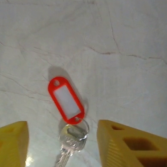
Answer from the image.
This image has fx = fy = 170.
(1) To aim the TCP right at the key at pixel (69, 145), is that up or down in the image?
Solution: Needs to go down.
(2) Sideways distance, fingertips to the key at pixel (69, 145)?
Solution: 0.008 m to the right, more or less.
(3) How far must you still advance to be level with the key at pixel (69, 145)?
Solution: About 0.041 m.
